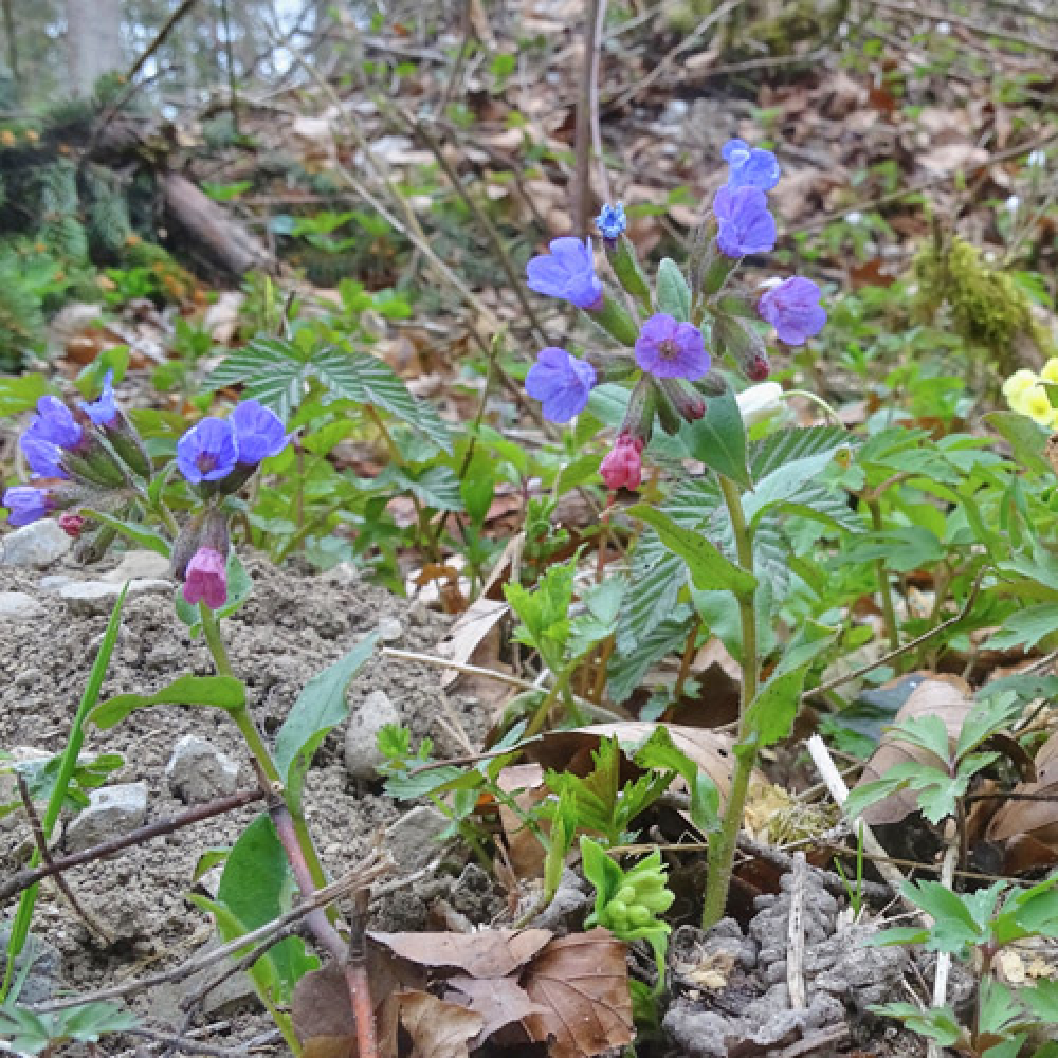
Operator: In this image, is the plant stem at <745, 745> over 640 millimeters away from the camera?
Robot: no
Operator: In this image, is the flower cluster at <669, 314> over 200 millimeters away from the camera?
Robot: yes
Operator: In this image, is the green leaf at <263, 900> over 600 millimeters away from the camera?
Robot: no
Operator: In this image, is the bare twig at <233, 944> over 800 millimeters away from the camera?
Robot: no
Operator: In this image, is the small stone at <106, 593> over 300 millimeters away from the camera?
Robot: yes
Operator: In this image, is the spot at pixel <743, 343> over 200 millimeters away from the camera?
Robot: yes
